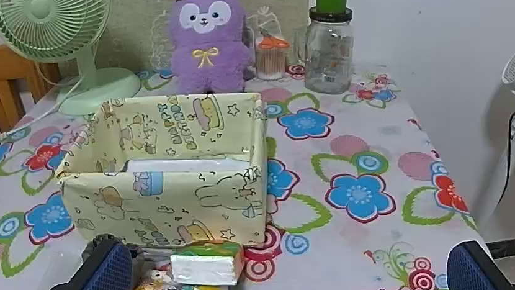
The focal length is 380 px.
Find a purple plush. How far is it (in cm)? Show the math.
Pixel: (208, 35)
Endpoints: (170, 37), (242, 32)
Apparent size = sqrt((242 - 170)^2 + (37 - 32)^2) = 72 px
Physical size: about 12.8 cm
Depth = focal length * physical size / apparent size = 380 * 12.8 / 72 = 67.6 cm
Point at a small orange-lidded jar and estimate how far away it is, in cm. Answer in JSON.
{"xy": [272, 57], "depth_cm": 68.6}
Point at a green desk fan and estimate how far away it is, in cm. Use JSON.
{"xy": [50, 7], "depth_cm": 46.9}
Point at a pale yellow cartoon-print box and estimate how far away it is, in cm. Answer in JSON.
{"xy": [168, 200], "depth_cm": 32.8}
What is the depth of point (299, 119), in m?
0.59
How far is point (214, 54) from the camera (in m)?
0.63
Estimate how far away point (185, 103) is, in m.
0.45
